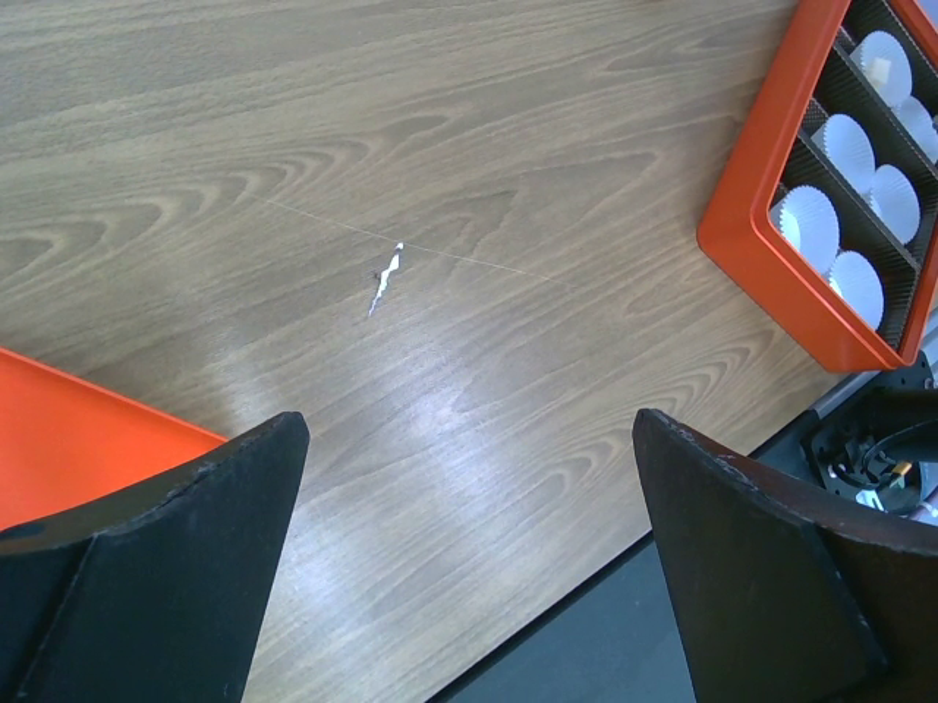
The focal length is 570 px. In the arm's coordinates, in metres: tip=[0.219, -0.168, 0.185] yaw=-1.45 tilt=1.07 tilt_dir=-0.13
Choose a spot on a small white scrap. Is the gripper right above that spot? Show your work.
Small white scrap: at (396, 259)
Spot straight below the gripper: (331, 429)
Gap right in the picture ~ 0.034 m
Gap up in the picture ~ 0.099 m
Picture right, in the arm's axes = (cos(yaw), sin(yaw)) = (cos(-1.45), sin(-1.45)) = (0.121, -0.993)
Picture up, in the arm's axes = (-sin(yaw), cos(yaw)) = (0.993, 0.121)
Move = gap right * picture right + gap up * picture up = 0.034 * (0.121, -0.993) + 0.099 * (0.993, 0.121) = (0.102, -0.022) m
Goal = tip + move = (0.219, -0.168) + (0.102, -0.022) = (0.321, -0.190) m
Length of the move = sqrt(0.102**2 + (-0.022)**2) = 0.104 m
Lined up (within 0.02 m)? 0.104 >= 0.02, so no
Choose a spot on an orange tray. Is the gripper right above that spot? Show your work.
Orange tray: at (812, 81)
Spot straight below the gripper: (331, 429)
Gap right in the picture ~ 0.343 m
Gap up in the picture ~ 0.265 m
Picture right, in the arm's axes = (cos(yaw), sin(yaw)) = (cos(-1.45), sin(-1.45)) = (0.121, -0.993)
Picture up, in the arm's axes = (-sin(yaw), cos(yaw)) = (0.993, 0.121)
Move = gap right * picture right + gap up * picture up = 0.343 * (0.121, -0.993) + 0.265 * (0.993, 0.121) = (0.305, -0.309) m
Goal = tip + move = (0.219, -0.168) + (0.305, -0.309) = (0.524, -0.477) m
Length of the move = sqrt(0.305**2 + (-0.309)**2) = 0.434 m
Lined up (within 0.02 m)? 0.434 >= 0.02, so no
